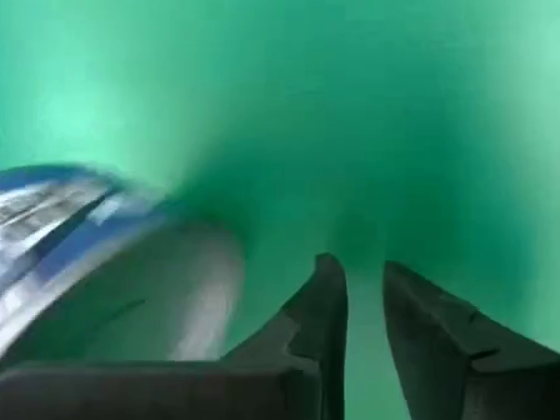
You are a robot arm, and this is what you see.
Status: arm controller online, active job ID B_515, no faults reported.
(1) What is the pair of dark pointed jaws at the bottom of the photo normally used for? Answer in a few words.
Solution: Gripping and holding objects
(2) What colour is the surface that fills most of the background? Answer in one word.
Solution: Green
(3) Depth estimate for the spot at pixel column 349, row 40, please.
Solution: 99 millimetres.
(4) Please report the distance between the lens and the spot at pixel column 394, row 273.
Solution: 93 millimetres.
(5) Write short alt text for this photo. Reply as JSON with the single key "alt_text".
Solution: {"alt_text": "Two dark jaws in front of a blurry, rounded object with blue and white on it"}
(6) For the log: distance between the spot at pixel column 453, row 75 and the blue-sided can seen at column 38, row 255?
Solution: 95 millimetres.
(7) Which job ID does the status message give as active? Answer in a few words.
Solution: B_515
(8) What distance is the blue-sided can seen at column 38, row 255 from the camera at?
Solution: 80 millimetres.
